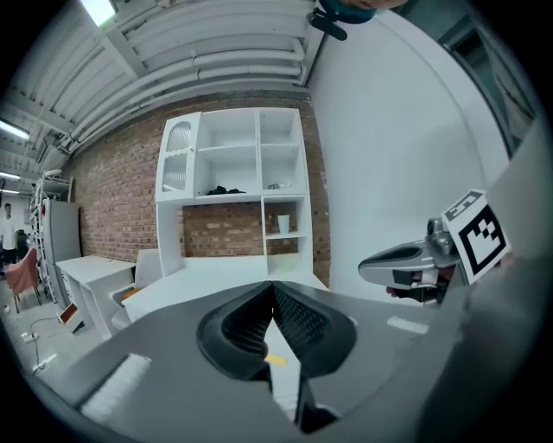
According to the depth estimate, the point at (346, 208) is 95.9 cm from the camera.
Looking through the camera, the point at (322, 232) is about 119.5 cm away.
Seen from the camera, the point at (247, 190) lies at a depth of 101.8 cm.
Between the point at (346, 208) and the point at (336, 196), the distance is 17.2 cm.
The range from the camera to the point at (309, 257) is 82.3 cm.
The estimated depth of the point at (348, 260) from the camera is 95.4 cm.
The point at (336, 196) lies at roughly 108.1 cm from the camera.
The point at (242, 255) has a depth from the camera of 108.1 cm.
